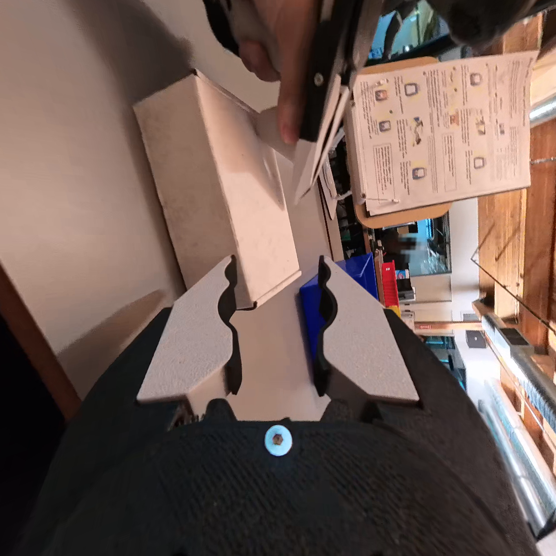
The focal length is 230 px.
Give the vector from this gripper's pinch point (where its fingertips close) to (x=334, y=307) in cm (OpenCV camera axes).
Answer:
(2.3, 2.6, -6.0)

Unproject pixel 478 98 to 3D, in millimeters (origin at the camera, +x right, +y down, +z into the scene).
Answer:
(453, -406, 527)

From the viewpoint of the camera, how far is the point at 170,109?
0.488ft

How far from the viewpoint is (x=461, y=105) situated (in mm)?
524

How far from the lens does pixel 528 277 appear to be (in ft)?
14.542

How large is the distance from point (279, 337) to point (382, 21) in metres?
4.116

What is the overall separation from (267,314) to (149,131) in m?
0.212

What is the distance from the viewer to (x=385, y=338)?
0.079 m

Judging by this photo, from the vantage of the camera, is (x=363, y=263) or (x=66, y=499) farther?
(x=363, y=263)

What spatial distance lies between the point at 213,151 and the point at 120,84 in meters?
0.078

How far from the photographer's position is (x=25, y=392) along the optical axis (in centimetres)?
10.4

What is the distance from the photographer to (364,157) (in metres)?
0.524

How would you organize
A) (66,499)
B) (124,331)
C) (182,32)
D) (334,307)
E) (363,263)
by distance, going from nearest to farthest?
(66,499)
(334,307)
(124,331)
(182,32)
(363,263)

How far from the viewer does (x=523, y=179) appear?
581mm

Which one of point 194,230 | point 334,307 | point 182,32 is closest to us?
point 334,307

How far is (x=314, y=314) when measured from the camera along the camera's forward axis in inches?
15.17

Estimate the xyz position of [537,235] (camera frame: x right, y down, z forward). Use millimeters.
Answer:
(4679, -764, 4200)

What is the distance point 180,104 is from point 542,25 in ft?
21.638

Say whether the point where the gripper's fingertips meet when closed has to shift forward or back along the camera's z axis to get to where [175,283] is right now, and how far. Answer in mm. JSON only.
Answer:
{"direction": "forward", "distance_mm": 22}

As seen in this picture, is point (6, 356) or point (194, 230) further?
point (194, 230)

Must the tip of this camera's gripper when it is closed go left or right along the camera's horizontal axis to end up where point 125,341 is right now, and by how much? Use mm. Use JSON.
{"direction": "left", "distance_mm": 91}

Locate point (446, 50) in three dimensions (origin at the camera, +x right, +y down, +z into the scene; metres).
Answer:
(0.508, -0.684, 0.701)

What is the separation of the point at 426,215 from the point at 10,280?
0.673 meters

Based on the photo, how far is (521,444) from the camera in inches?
188.46

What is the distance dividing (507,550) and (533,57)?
90.6 centimetres

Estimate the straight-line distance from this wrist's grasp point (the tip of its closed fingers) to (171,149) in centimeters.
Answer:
10.1

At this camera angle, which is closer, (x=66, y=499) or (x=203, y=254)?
(x=66, y=499)
